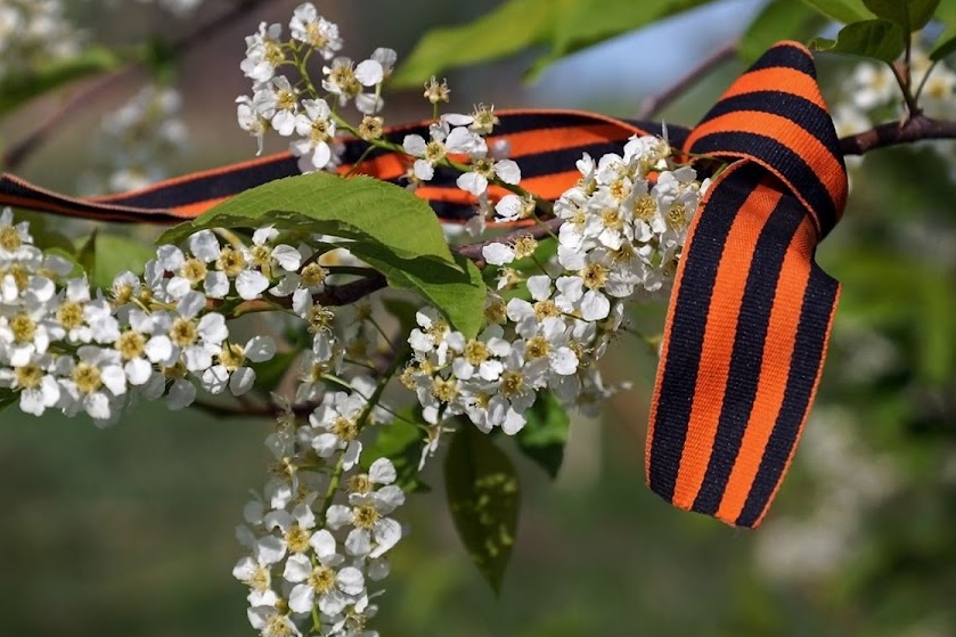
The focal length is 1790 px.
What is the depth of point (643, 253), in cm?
47.5
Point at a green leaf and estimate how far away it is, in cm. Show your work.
Location: (369, 233)
Opposite edges: (233, 196), (481, 278)
Span in the image = sqrt((481 - 233)**2 + (278 - 196)**2) = 261 px
True span ~ 6.7 cm
Distance = focal length * true span / span in the image = 1790 * 6.7 / 261 = 46.0 cm
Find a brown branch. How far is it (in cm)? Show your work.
Location: (512, 237)
Opposite edges: (458, 253), (562, 221)
Span in the image = sqrt((562 - 458)**2 + (253 - 221)**2) = 109 px
True span ~ 3.0 cm
Distance = focal length * true span / span in the image = 1790 * 3.0 / 109 = 49.3 cm
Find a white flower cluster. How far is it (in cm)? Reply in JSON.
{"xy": [99, 328], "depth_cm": 44.9}
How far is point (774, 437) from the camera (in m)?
0.459
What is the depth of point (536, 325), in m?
0.474
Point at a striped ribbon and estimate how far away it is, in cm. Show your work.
Location: (719, 268)
Opposite edges: (1, 179), (835, 302)
Span in the image = sqrt((835 - 1)**2 + (302 - 179)**2) = 843 px
True span ~ 21.8 cm
Distance = focal length * true span / span in the image = 1790 * 21.8 / 843 = 46.3 cm
